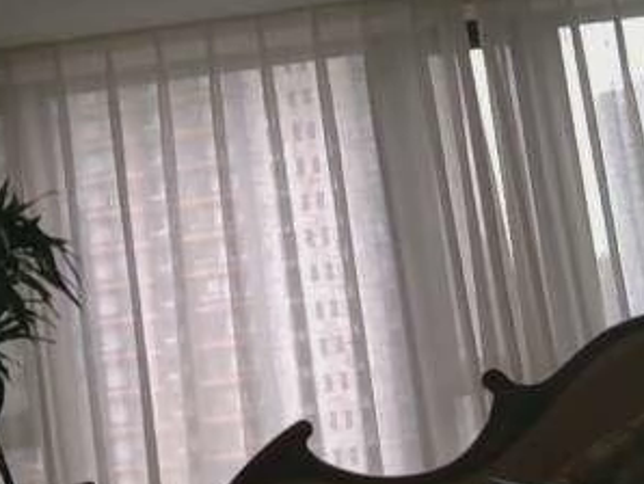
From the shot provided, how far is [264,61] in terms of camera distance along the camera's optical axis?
3.139 m

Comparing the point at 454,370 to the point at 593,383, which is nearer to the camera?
the point at 593,383

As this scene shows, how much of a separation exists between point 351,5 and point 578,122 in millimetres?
921

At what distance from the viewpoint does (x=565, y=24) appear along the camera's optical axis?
10.599 feet

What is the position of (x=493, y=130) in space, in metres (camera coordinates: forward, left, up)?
(3.164, -0.611, 0.396)

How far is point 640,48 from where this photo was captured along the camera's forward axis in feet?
10.576

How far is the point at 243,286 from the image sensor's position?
3.011 meters

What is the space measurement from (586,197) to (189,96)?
1471mm

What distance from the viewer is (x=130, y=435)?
2910 millimetres

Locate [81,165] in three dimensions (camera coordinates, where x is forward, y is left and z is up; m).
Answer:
(3.060, 0.878, 0.278)

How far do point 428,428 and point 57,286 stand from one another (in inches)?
53.30

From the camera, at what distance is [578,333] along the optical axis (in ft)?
9.978

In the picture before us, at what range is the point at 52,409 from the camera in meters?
2.923

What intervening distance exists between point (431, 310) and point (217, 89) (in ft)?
3.624

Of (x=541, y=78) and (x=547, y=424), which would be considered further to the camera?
(x=541, y=78)

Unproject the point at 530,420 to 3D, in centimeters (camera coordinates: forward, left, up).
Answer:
(240.1, -57.8, -50.0)

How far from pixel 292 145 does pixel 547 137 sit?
915 millimetres

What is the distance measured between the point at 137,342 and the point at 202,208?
531 millimetres

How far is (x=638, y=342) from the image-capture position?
2416 mm

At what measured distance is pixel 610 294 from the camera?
307.6 cm
